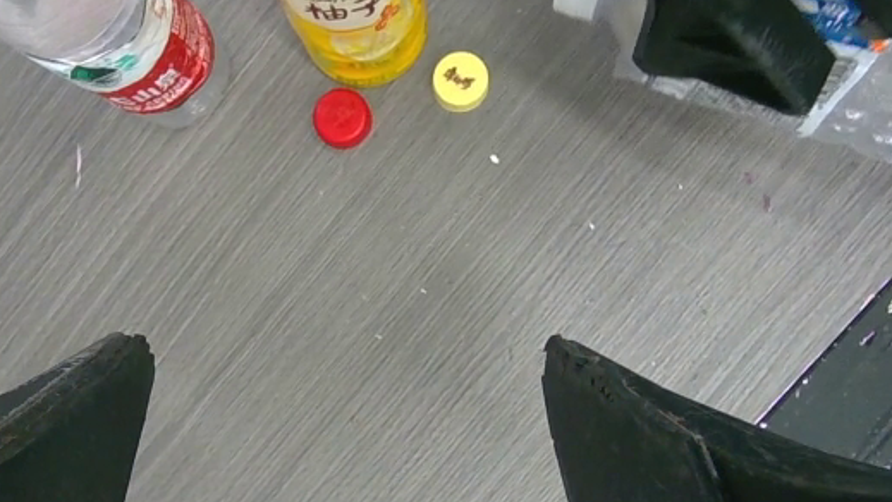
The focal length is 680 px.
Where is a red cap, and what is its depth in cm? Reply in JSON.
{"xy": [342, 112], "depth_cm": 36.1}
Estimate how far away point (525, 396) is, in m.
0.355
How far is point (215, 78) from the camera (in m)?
0.352
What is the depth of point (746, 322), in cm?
34.1
